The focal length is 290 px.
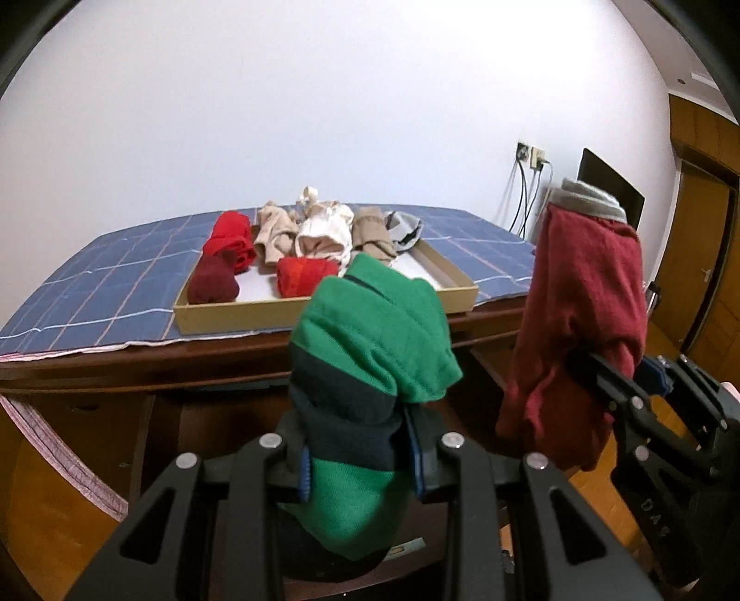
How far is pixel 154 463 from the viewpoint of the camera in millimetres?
205

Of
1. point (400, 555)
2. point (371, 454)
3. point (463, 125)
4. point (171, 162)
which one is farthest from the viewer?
point (463, 125)

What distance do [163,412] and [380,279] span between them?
317 mm

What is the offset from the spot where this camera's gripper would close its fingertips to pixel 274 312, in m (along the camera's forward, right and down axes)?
(0.096, -0.072, -0.037)

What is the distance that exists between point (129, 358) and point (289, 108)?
674 mm

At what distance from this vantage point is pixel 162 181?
54.8cm

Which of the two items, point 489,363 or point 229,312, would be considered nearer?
point 229,312

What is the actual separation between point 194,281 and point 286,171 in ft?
1.81

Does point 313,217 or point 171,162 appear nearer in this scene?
point 313,217

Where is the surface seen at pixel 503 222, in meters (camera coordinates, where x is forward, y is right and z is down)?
(0.986, 0.560, -0.366)

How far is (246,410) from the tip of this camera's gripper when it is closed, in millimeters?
270

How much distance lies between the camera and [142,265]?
35.7 centimetres

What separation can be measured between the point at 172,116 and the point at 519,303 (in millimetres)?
837

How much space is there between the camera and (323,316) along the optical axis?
0.09 meters

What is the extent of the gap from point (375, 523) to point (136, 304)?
1.109 ft

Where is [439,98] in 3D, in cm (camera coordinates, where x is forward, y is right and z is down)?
(64.8, 23.0, -64.8)

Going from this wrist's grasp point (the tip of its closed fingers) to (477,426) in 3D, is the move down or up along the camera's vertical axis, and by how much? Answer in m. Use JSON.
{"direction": "down", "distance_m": 0.107}

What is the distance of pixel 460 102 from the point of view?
2.194 ft

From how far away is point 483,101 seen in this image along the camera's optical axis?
26.69 inches

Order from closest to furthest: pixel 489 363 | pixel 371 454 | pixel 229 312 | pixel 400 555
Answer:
pixel 371 454 < pixel 400 555 < pixel 229 312 < pixel 489 363

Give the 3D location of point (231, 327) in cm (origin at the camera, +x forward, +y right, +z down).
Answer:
(22.3, -11.0, 1.1)

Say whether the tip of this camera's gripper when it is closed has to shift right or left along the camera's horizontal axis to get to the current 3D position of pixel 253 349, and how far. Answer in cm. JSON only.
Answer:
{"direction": "left", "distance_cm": 9.2}

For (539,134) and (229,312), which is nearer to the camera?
(229,312)

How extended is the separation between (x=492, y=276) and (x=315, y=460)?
0.37 metres

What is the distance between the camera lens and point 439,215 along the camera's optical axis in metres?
0.71

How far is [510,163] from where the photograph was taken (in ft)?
2.77

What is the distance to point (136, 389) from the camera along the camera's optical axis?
214mm
